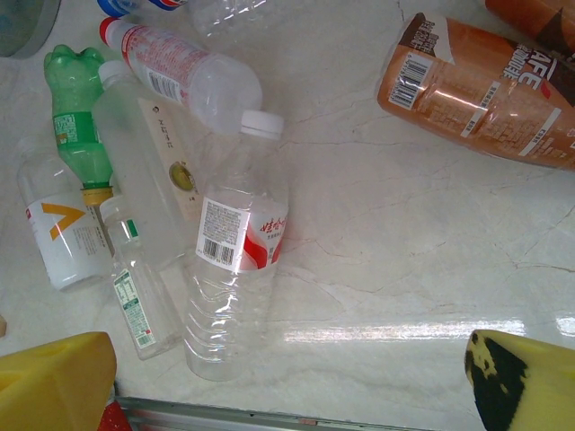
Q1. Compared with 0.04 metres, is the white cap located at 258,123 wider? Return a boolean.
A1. false

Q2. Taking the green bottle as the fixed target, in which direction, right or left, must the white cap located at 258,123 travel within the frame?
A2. left

